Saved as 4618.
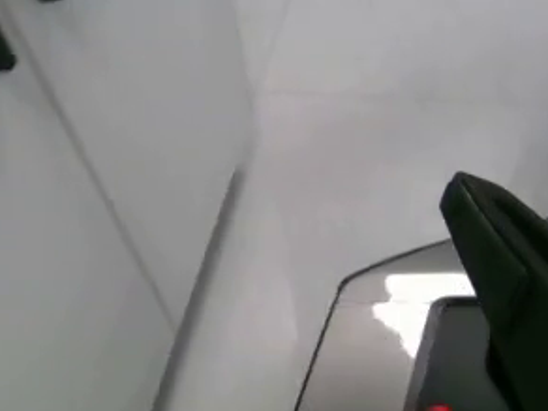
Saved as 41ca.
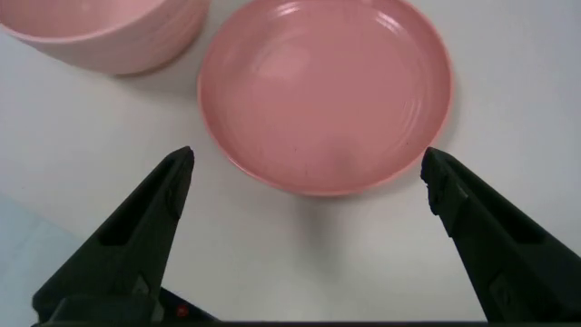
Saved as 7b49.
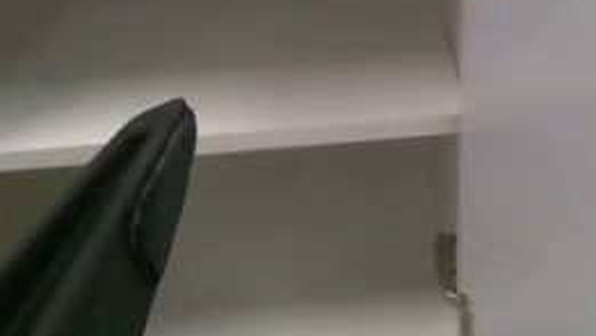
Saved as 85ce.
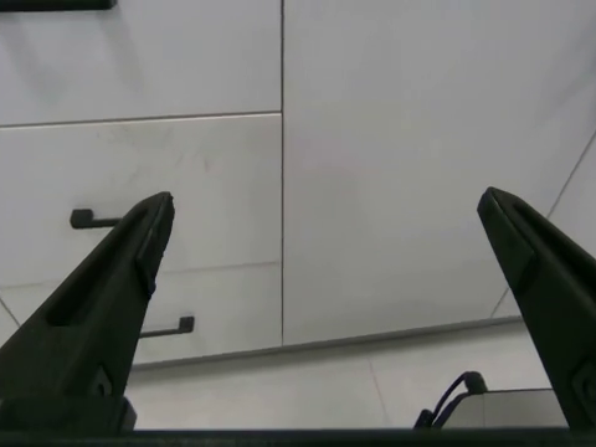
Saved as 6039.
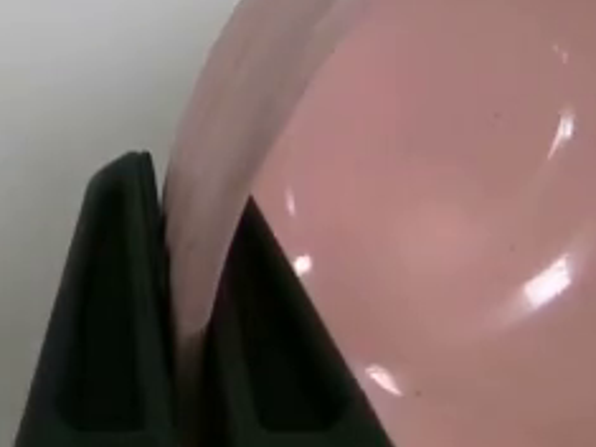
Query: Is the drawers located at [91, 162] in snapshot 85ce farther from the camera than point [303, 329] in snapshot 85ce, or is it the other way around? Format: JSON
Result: {"value": "point [303, 329] in snapshot 85ce"}
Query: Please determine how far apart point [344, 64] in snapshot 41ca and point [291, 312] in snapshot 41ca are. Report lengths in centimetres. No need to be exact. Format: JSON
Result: {"value_cm": 17}
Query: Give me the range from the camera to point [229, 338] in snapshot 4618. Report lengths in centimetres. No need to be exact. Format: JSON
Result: {"value_cm": 88}
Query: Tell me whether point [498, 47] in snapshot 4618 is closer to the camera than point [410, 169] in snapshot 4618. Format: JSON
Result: {"value": false}
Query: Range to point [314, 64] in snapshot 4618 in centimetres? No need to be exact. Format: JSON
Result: {"value_cm": 116}
